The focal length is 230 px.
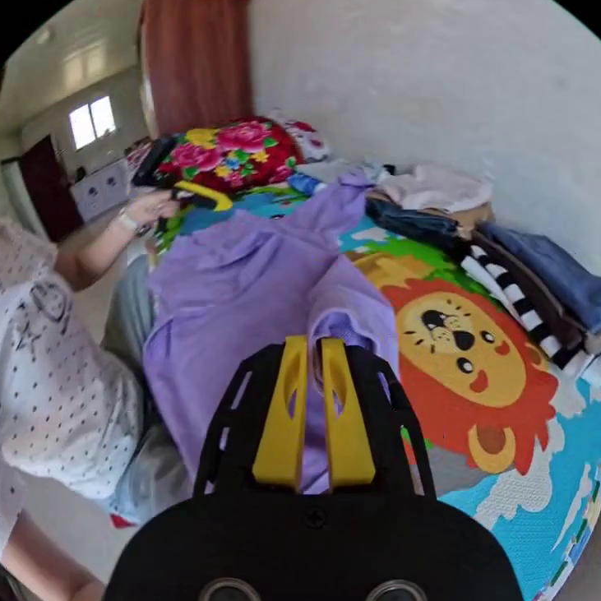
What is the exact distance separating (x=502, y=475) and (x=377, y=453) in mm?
359

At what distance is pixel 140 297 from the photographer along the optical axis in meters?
0.68

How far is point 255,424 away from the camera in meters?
0.07

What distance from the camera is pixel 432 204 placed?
0.58 meters

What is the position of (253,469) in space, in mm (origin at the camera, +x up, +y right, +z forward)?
(-47, -14, 54)

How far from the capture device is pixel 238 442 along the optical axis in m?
0.06

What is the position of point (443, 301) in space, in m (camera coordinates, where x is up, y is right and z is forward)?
(0.008, 0.330, 0.476)

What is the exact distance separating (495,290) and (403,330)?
0.952ft

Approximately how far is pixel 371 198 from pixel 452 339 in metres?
0.55

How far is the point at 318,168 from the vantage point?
3.400 feet

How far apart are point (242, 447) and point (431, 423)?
1.072 feet

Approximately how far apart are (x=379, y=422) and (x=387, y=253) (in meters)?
0.63

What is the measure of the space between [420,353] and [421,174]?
746 mm

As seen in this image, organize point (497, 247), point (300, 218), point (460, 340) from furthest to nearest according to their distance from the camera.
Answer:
point (300, 218) > point (497, 247) > point (460, 340)

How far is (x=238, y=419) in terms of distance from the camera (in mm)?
70

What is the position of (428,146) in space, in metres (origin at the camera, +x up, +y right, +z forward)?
(0.690, 0.532, 0.804)

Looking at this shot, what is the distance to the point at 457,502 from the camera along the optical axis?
179 millimetres

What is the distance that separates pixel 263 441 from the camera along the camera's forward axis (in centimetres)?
6.2

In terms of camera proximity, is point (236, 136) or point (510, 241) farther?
point (236, 136)

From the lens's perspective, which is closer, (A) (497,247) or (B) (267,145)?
(A) (497,247)

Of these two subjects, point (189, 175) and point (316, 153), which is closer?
point (189, 175)

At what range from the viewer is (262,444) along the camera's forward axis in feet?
0.20

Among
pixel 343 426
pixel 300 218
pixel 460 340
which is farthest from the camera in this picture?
pixel 300 218
